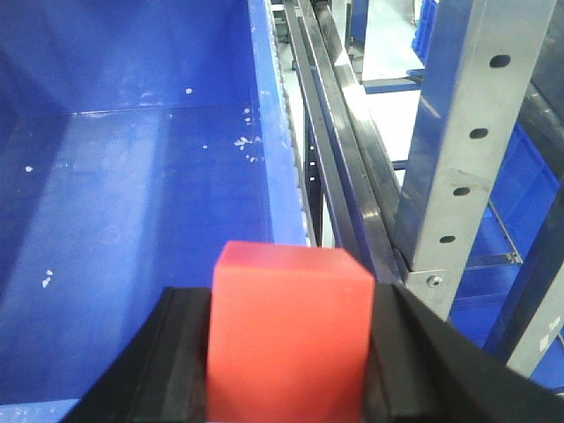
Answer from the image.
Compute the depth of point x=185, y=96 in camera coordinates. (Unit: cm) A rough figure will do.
59 cm

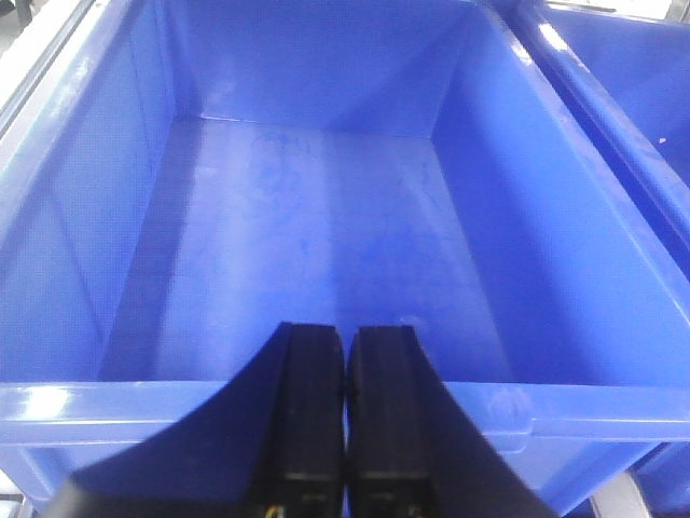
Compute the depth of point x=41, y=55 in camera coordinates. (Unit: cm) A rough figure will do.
54 cm

